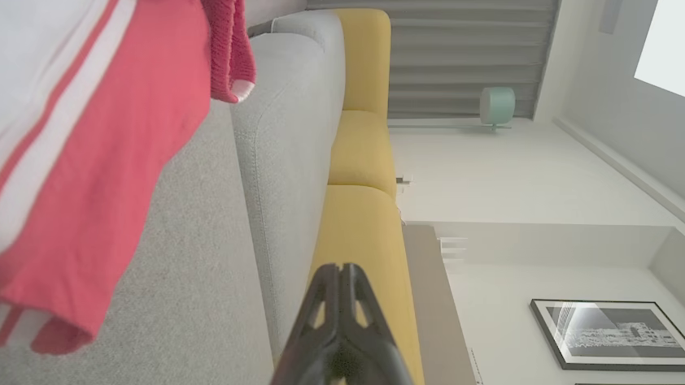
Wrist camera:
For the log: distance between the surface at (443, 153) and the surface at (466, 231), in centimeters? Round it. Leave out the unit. 106
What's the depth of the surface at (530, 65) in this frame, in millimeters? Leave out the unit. 3725
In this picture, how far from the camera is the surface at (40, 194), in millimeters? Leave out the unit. 100
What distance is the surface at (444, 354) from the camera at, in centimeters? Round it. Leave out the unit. 132
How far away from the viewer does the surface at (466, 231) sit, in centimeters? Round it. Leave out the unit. 216
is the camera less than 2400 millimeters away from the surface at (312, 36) yes
